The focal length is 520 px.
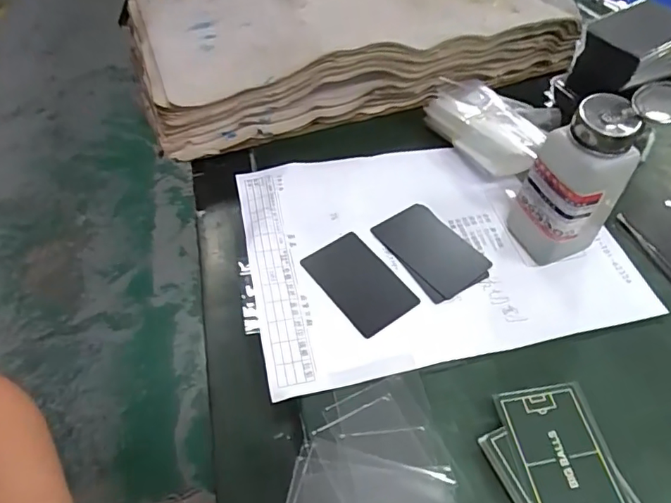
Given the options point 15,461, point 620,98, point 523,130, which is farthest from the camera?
point 523,130

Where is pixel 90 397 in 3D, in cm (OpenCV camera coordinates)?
(-53.0, 31.5, 115.5)

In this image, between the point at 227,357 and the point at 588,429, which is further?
the point at 227,357

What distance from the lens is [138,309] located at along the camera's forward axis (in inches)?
50.24

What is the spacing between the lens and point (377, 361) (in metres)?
0.355

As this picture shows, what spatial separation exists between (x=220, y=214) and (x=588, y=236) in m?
0.298

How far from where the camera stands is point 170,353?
117.9 centimetres

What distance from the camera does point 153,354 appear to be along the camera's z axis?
46.59 inches

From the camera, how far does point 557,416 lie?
1.060 feet

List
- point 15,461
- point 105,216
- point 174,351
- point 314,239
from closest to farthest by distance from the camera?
point 15,461 < point 314,239 < point 174,351 < point 105,216

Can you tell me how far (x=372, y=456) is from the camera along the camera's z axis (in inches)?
12.57

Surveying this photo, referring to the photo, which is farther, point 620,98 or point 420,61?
point 420,61

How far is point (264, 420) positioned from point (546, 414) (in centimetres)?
17.7

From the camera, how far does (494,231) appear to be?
427 millimetres

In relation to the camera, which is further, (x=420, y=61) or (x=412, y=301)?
(x=420, y=61)

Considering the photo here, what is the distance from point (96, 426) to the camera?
3.729 feet

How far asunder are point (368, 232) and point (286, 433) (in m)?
0.170

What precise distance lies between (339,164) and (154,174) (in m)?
1.261

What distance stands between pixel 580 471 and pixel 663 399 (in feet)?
0.291

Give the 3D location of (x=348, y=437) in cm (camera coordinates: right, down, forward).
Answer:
(0.8, 11.5, 32.5)

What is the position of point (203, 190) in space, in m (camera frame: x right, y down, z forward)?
(-0.122, -0.057, 0.483)

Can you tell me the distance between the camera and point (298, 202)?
1.431 feet

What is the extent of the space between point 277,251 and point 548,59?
14.25 inches
